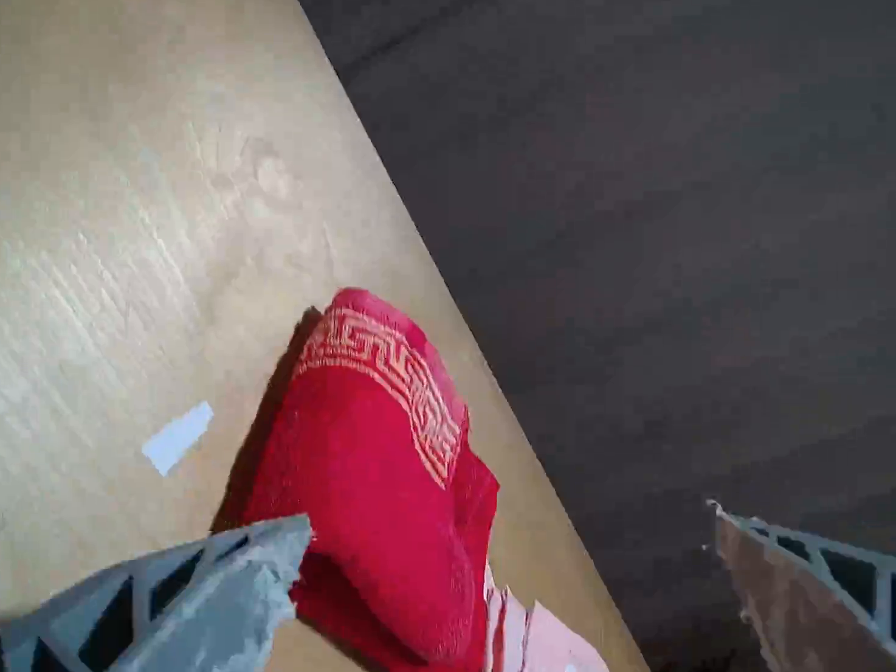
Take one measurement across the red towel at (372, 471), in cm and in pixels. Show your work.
Physical size ≈ 18.8 cm
Edge pixels: (358, 653), (386, 303)
Apparent size = √((386 - 358)² + (653 - 303)²) = 351 px
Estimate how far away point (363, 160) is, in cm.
50.2
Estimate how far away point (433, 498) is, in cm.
33.3
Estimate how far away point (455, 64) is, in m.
0.99
